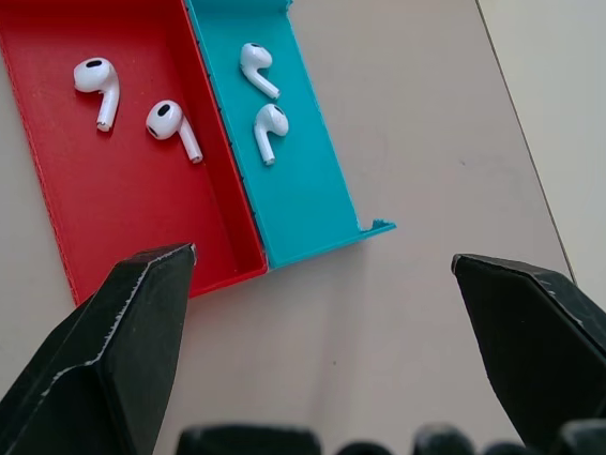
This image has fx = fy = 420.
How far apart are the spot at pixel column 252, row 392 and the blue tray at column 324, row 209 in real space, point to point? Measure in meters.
0.101 m

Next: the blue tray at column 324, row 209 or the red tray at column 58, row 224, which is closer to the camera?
the red tray

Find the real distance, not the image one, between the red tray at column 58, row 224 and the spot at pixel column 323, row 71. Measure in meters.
0.171 m

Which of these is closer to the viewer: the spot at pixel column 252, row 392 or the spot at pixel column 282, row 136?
the spot at pixel column 252, row 392

